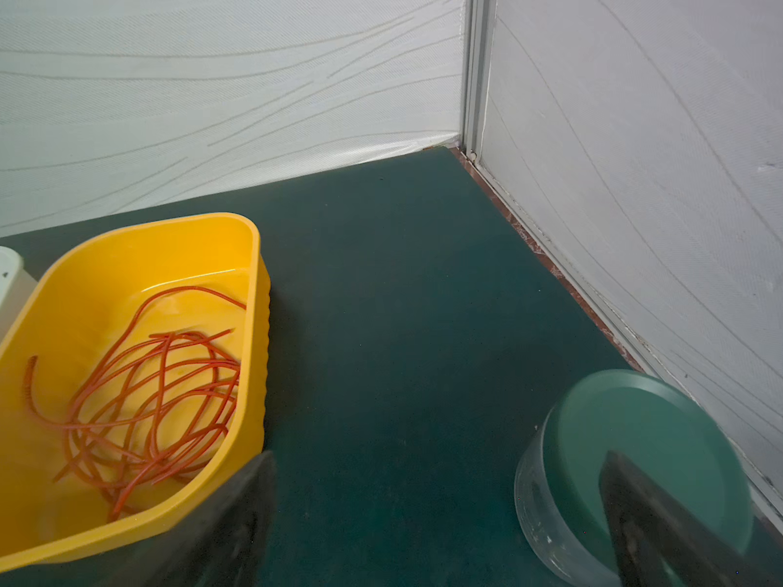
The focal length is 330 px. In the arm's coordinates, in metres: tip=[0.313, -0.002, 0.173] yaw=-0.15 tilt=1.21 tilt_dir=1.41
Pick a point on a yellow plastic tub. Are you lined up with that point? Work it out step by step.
Yellow plastic tub: at (104, 284)
Going straight down, the gripper lands at: (434, 545)
Error right in the picture ~ -0.301 m
Error up in the picture ~ 0.181 m
Picture right, in the arm's axes = (cos(yaw), sin(yaw)) = (cos(-0.15), sin(-0.15)) = (0.989, -0.149)
Picture up, in the arm's axes = (-sin(yaw), cos(yaw)) = (0.149, 0.989)
Move = error right * picture right + error up * picture up = -0.301 * (0.989, -0.149) + 0.181 * (0.149, 0.989) = (-0.271, 0.224) m
Target = tip + move = (0.313, -0.002) + (-0.271, 0.224) = (0.042, 0.222) m
Distance to move = sqrt((-0.271)**2 + 0.224**2) = 0.352 m
Lined up (within 0.02 m)? 0.352 >= 0.02, so no
